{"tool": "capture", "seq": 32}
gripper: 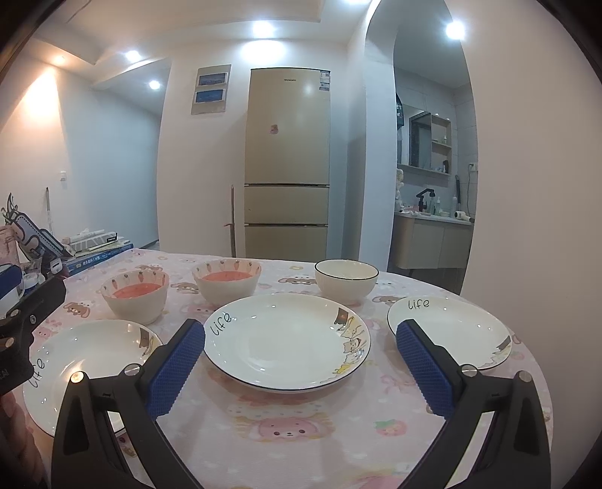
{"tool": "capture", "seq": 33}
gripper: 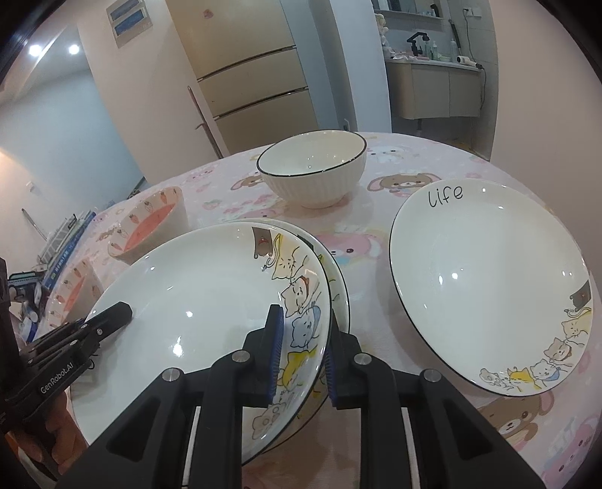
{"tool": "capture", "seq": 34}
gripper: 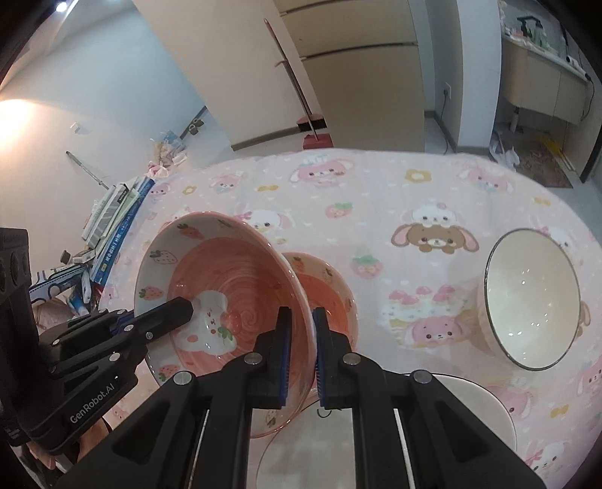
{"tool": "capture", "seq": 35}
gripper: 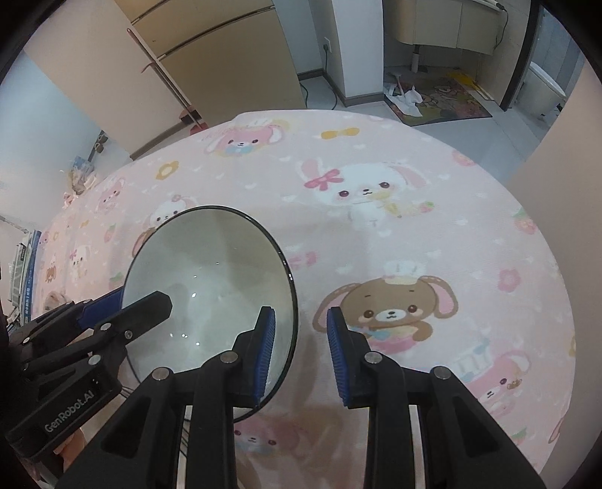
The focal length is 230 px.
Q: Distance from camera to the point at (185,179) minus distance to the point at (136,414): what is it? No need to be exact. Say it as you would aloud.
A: one hundred seventy millimetres
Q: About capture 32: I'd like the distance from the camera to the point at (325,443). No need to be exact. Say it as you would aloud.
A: one hundred forty-three millimetres
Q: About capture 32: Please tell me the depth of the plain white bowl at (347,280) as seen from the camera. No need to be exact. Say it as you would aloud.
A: three hundred fifty-nine millimetres
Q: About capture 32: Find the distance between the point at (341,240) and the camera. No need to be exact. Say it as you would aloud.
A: one thousand nine hundred eighty-two millimetres
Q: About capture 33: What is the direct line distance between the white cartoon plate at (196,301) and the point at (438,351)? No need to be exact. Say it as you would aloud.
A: one hundred seventy-nine millimetres
